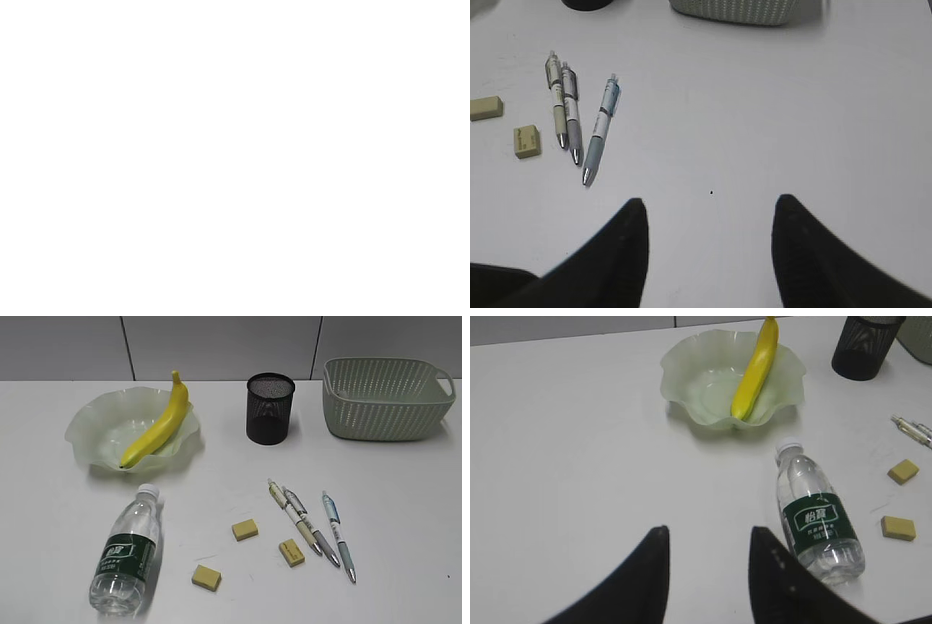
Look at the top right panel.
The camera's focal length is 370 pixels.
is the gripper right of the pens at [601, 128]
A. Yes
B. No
A
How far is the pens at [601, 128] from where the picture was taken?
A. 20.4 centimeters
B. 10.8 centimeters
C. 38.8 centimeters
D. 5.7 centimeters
C
